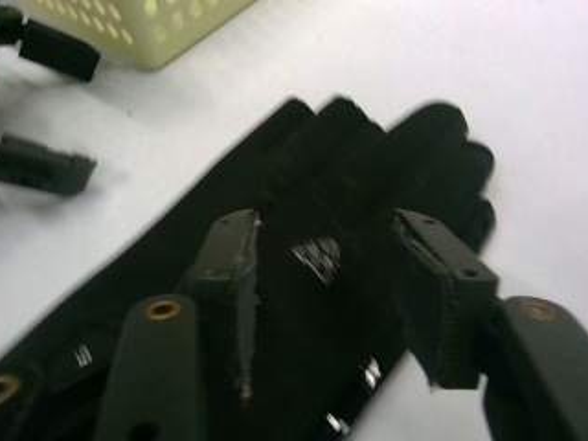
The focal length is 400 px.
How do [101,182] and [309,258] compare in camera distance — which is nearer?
[309,258]

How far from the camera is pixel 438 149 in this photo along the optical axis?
0.19 meters

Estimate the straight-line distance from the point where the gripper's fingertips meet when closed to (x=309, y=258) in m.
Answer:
0.05

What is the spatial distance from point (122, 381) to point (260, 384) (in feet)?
0.28

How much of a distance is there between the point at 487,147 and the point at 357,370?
12.7 cm

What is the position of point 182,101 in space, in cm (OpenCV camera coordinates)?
(-6.6, -7.0, 23.4)

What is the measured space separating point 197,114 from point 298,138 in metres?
0.07

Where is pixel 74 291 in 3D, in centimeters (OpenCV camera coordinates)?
(-9.4, 3.0, 17.0)

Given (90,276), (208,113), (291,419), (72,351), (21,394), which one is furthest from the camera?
(208,113)

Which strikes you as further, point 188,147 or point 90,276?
point 188,147

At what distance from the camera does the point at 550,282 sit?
0.514ft

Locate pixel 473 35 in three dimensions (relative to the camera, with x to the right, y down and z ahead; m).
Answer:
(0.110, -0.114, 0.246)

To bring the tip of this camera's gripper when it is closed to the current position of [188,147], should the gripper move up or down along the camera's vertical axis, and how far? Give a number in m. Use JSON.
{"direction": "up", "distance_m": 0.045}

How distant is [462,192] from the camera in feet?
0.57

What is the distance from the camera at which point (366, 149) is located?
0.634 feet

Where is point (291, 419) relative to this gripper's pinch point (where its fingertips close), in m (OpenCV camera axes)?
(-0.008, 0.054, 0.008)

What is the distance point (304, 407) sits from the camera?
0.401ft

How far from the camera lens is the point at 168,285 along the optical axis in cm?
16.8

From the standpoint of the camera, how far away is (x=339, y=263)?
0.531 ft

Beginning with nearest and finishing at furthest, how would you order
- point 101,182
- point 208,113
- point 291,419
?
point 291,419
point 101,182
point 208,113

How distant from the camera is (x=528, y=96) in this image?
8.43 inches

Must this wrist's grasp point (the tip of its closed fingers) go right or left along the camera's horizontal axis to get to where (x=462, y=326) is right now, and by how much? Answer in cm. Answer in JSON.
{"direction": "right", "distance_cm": 2.2}

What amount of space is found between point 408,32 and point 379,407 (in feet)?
0.73

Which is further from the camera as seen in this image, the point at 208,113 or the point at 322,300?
the point at 208,113

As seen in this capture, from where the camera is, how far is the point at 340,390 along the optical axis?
0.13 meters

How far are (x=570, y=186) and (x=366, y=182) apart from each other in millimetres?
92

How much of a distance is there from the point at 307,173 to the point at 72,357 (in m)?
0.12
